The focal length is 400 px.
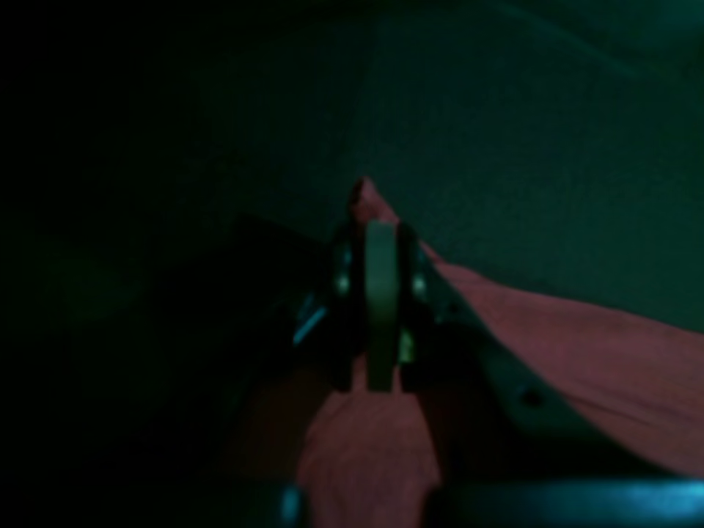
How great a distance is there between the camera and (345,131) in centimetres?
17.7

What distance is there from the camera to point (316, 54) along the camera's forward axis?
0.17 metres

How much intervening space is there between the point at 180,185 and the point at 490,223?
0.15m

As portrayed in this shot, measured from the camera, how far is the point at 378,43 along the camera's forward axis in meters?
0.18

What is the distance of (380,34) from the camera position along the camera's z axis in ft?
0.60

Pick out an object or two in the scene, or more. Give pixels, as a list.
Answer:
- red fabric (628, 367)

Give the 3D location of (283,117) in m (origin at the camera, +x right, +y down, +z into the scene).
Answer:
(-0.028, -0.060, 0.166)

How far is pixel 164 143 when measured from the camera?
0.489 ft

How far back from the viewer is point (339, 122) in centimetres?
17.6

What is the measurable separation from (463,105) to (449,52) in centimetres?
2.7

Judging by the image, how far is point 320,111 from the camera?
0.17 metres

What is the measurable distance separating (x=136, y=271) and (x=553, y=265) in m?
0.21

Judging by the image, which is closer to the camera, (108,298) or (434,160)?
(108,298)

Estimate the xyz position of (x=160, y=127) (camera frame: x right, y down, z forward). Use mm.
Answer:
(-70, -50, 149)

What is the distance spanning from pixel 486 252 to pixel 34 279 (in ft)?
0.63

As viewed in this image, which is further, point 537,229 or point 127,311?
point 537,229

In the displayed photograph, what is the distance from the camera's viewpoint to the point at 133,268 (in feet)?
0.48
